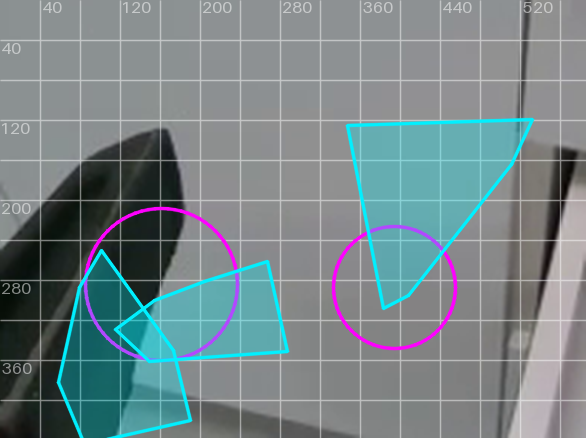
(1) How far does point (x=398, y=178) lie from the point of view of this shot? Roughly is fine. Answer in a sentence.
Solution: It's roughly 0.58 meters from the lens.
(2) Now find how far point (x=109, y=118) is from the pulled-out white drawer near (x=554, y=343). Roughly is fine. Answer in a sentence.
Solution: I'd say 0.31 meters.
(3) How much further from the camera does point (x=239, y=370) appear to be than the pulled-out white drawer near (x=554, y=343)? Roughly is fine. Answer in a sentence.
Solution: The gap is 0.36 meters.
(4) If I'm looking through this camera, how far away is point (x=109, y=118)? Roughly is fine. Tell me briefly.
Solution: Approximately 0.63 meters.
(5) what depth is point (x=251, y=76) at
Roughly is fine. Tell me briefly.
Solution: 0.56 meters or so.
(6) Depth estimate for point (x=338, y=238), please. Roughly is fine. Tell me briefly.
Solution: 0.65 meters.
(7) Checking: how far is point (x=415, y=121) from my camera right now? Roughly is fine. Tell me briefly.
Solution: Close to 0.54 meters.
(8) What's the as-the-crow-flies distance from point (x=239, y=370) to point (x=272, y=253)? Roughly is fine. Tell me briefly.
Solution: About 0.19 meters.
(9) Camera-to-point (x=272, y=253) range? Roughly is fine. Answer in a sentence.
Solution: The camera is 0.69 meters from point (x=272, y=253).
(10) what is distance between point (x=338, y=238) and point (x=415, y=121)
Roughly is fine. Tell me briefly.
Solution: About 0.13 meters.
